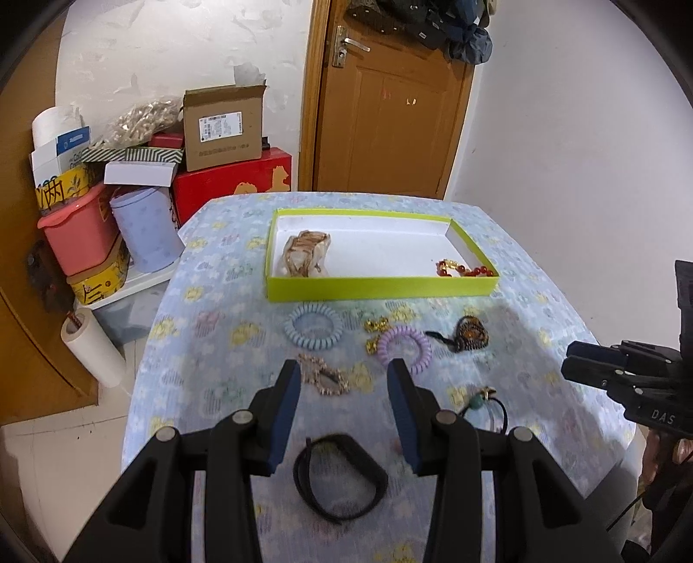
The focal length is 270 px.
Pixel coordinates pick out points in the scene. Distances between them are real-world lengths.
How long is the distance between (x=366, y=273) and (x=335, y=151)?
2.832 feet

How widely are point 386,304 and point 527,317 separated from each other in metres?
0.200

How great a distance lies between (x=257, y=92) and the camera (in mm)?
571

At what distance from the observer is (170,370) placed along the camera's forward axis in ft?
0.633

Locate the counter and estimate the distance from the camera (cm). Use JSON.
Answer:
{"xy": [208, 347], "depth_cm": 21.7}

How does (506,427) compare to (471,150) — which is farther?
(471,150)

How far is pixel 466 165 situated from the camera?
1319 mm

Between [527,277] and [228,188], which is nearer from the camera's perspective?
[527,277]

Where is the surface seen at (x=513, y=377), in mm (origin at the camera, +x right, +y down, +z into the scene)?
(175, 82, 224)

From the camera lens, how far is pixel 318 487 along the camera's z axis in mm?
146

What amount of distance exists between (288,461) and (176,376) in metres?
0.120

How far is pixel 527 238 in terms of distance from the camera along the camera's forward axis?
111.9 centimetres

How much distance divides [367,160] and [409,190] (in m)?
0.350

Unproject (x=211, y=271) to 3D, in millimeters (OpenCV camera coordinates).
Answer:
(-159, -31, 294)

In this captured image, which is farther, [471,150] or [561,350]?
[471,150]

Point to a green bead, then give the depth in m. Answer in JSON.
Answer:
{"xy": [478, 403], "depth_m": 0.192}

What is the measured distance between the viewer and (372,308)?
0.277 m

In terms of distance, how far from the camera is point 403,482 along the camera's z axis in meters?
0.152

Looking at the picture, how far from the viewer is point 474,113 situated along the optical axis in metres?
1.110
